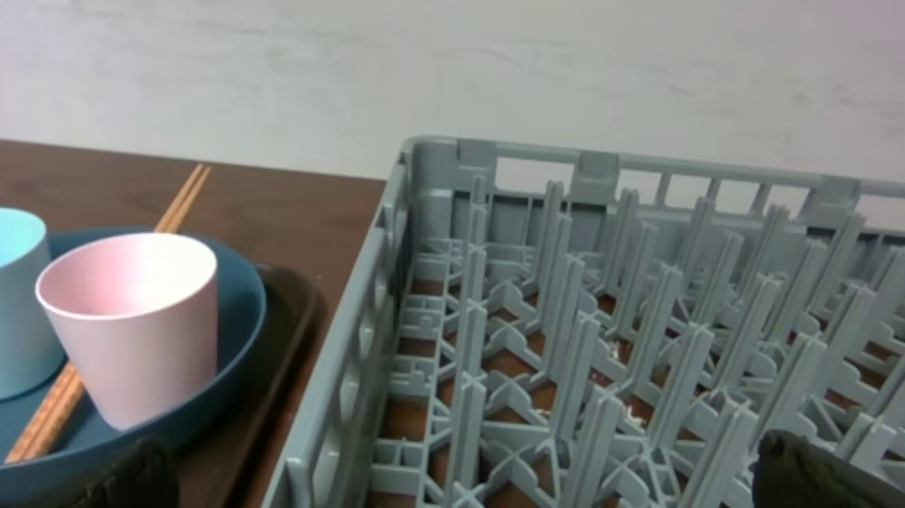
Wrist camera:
Input: Let me know whether the pink cup exceeds 4 cm in width. Return a boolean.
Output: true
Input: What's the range from the camera to the pink cup?
Output: 30.4 cm
